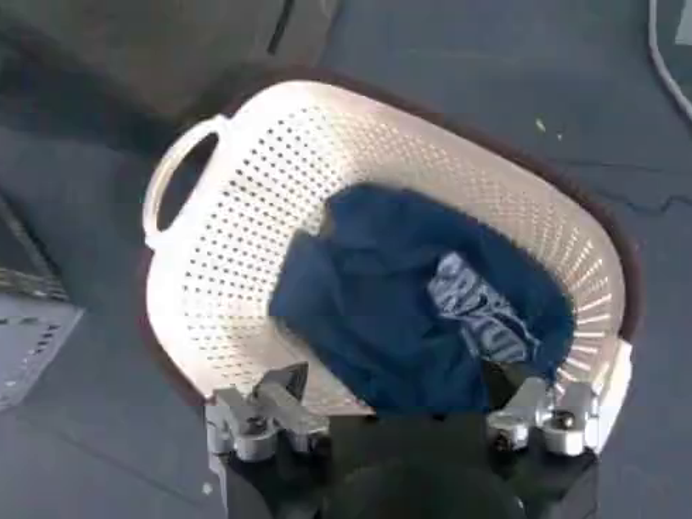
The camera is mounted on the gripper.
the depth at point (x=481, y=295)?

0.468 m.

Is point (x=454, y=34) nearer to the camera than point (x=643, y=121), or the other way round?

Point (x=643, y=121).

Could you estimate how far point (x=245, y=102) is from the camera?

0.461 m.

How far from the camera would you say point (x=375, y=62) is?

0.642 m.

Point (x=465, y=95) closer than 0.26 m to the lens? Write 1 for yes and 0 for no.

0

